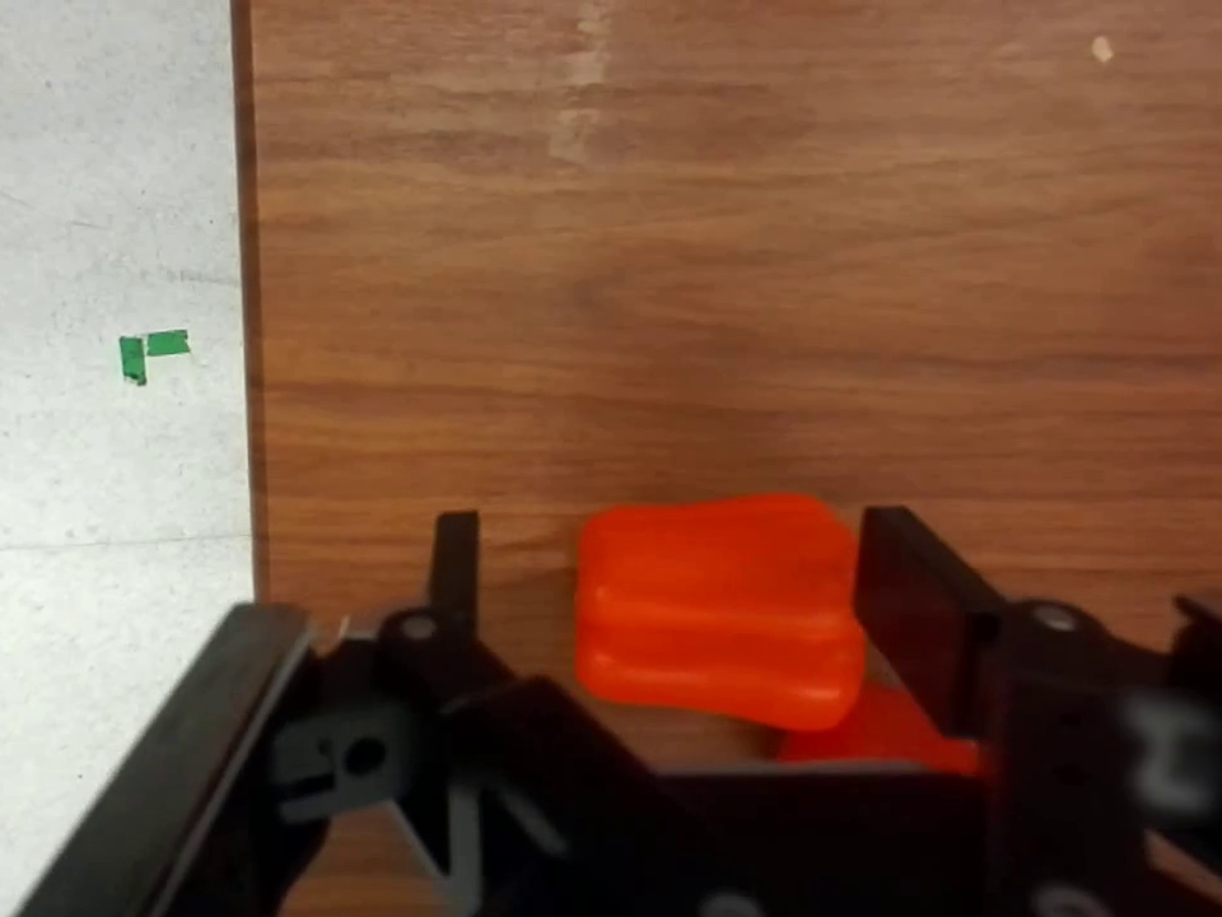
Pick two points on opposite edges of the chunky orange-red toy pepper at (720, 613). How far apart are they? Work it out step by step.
True size ≈ 4.2 cm
Edges: (720, 502), (720, 712)
Size in pixels = 712 - 502 = 210 px
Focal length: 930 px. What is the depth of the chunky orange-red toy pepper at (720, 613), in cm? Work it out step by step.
Depth = focal length · true size / size in pixels = 930 · 4.2 / 210 = 18.6 cm
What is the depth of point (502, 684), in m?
0.103
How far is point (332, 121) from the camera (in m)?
0.208
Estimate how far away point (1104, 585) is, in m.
0.219
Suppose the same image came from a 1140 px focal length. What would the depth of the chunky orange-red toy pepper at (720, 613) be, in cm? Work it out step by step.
Depth = focal length · true size / size in pixels = 1140 · 4.2 / 210 = 22.8 cm
